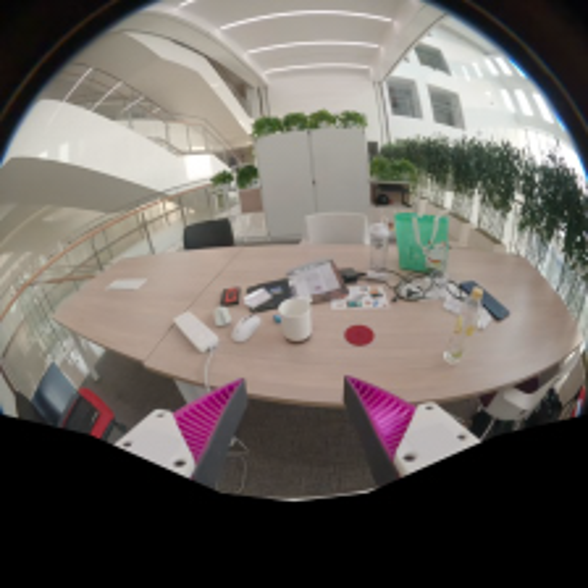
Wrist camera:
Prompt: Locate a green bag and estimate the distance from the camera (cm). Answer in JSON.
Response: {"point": [421, 245], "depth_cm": 88.2}

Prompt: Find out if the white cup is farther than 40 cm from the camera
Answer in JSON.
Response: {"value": true}

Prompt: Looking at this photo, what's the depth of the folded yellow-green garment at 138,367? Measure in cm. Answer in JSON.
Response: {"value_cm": null}

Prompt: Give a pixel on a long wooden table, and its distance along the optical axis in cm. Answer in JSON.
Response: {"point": [158, 303], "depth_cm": 94.2}

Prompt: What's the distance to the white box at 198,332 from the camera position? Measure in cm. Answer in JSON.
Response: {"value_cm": 69.7}

